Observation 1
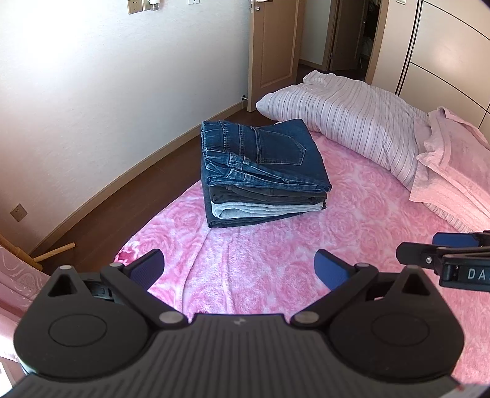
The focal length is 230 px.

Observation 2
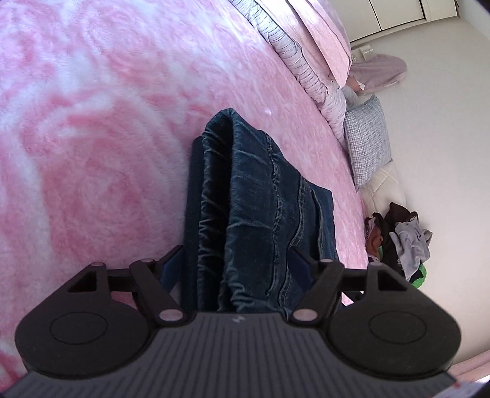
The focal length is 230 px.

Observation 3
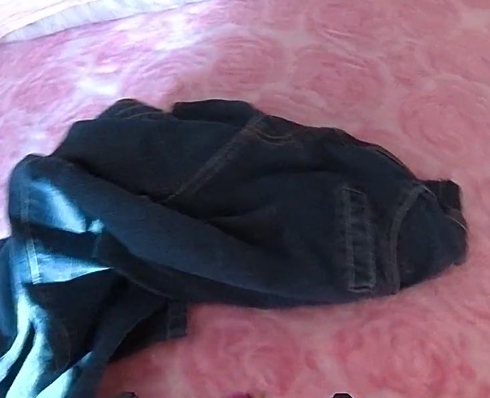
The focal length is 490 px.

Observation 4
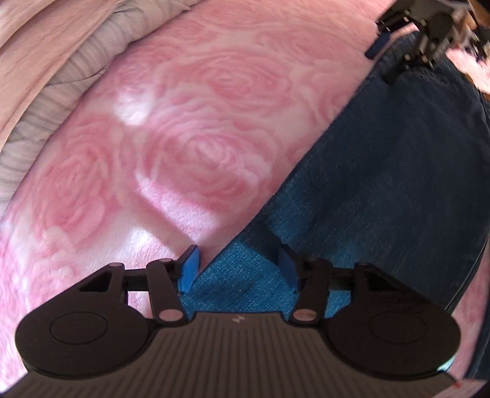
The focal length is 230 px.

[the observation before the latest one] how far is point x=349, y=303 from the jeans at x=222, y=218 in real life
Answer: ~142 millimeters
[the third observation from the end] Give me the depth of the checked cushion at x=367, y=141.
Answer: ~986 millimeters
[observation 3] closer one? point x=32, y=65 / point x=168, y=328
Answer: Point x=168, y=328
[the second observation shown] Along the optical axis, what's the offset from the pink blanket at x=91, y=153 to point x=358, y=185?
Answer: ~965 millimeters
